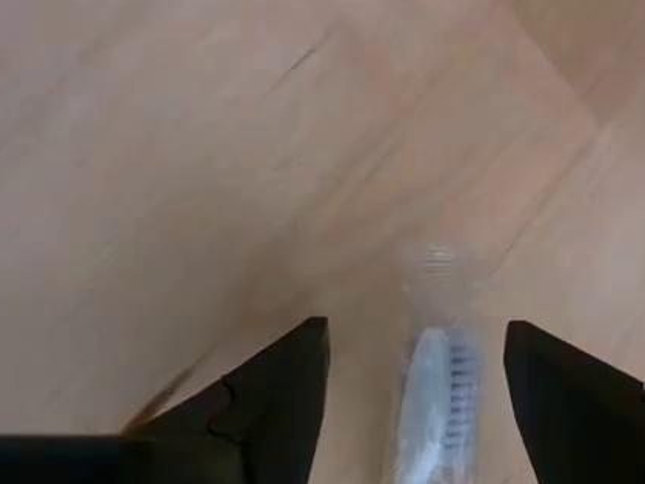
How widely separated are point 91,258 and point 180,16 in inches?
1.94

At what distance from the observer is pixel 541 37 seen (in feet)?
0.39

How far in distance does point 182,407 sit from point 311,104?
0.07 m

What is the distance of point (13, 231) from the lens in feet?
0.31

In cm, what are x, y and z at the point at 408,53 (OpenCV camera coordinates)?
(2.0, -4.2, 11.2)

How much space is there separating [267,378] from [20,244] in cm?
5.4

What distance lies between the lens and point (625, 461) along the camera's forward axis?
0.06 m

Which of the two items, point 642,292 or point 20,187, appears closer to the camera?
point 20,187

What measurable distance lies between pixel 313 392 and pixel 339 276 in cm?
2.9

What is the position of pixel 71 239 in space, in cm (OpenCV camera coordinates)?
(-4.6, 0.0, 9.7)

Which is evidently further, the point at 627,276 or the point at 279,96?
the point at 627,276

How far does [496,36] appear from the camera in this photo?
117mm

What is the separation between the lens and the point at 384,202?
112mm

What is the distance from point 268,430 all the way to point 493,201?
0.264 ft

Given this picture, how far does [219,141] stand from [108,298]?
37 mm

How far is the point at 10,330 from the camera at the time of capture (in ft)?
0.31

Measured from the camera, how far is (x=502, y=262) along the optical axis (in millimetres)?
121

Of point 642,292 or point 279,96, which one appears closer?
point 279,96

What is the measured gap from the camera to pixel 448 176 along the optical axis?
11.6 centimetres

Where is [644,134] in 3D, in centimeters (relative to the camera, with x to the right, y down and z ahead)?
(8.9, -3.0, 13.0)

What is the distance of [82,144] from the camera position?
0.10m
